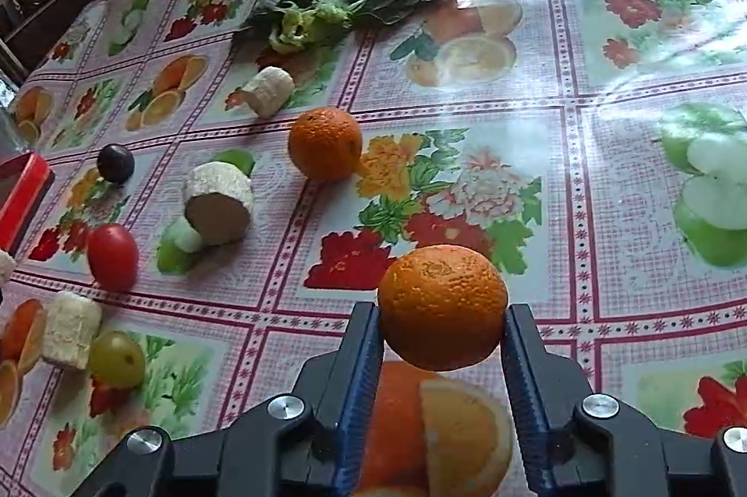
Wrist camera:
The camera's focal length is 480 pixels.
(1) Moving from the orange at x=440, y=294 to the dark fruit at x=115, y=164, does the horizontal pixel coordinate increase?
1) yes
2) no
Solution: 2)
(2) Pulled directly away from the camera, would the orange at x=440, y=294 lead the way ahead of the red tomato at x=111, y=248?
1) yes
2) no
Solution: 2)
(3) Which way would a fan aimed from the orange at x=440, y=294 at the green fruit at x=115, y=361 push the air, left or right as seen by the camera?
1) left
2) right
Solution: 1)
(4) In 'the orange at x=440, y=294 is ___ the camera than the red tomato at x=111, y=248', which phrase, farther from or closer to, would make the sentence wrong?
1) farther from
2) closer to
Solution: 1)
